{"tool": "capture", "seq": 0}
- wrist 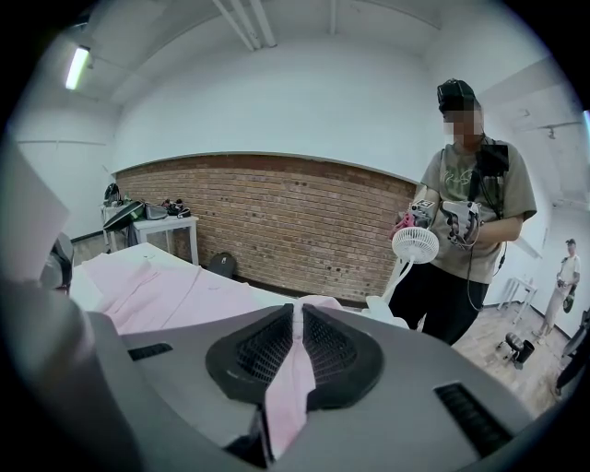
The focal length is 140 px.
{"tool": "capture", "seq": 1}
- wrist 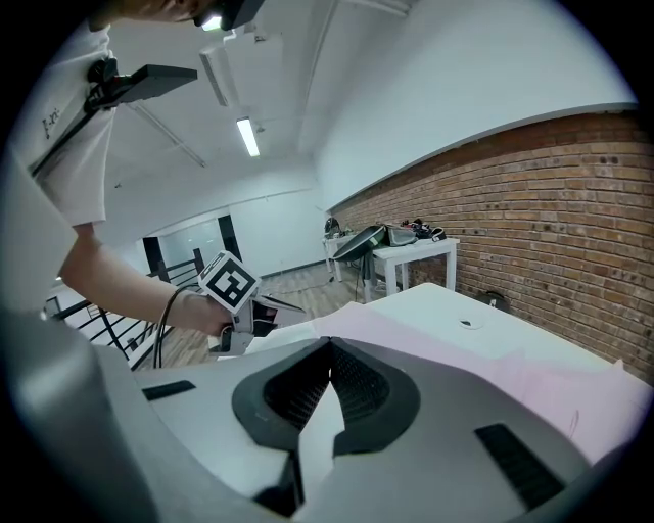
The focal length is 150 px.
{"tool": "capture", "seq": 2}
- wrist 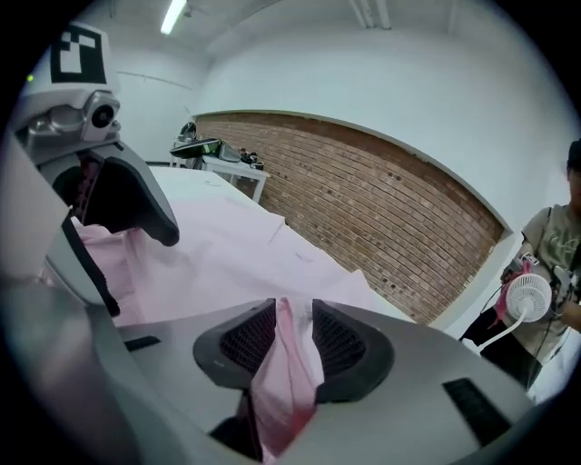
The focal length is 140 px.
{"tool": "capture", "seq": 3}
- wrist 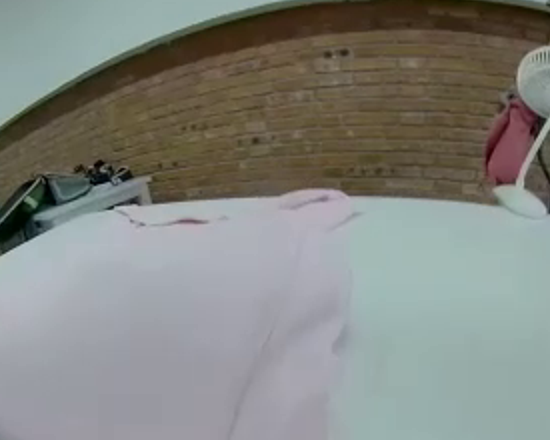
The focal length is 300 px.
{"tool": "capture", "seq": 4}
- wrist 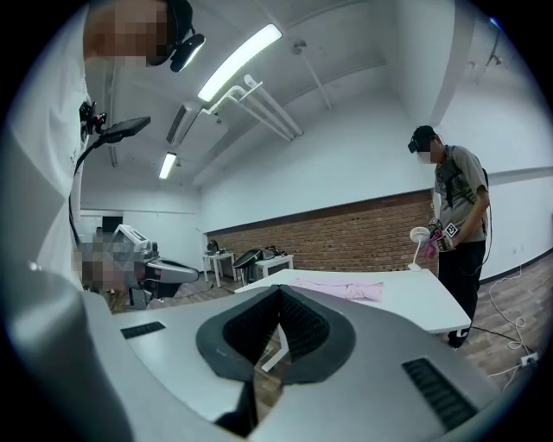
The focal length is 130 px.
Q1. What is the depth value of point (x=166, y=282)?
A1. Somewhere near 19.8 cm.

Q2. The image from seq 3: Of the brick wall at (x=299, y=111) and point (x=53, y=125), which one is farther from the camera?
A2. Point (x=53, y=125), by depth.

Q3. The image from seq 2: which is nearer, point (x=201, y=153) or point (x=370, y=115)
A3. Point (x=370, y=115) is in front.

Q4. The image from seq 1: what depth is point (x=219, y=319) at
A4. I'd say 19.3 cm.

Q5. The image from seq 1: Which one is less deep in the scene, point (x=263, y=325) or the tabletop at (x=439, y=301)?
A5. Point (x=263, y=325) is the nearer one.

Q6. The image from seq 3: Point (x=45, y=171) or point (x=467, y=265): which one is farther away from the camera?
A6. I'd go with point (x=45, y=171).

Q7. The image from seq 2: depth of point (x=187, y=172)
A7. 43.4 cm.

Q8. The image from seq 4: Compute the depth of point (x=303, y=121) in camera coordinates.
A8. Around 197.7 cm.

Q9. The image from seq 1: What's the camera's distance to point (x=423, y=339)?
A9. Around 23.4 cm.

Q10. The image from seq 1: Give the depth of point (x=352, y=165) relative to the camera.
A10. Somewhere near 207.3 cm.

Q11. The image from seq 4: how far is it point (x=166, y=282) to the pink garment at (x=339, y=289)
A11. It's about 71.1 cm.

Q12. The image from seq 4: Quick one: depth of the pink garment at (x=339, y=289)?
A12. Estimated at 60.4 cm.

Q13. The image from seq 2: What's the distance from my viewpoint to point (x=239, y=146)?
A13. 167.1 cm, roughly.

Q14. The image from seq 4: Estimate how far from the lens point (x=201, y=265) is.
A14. It's 390.4 cm away.

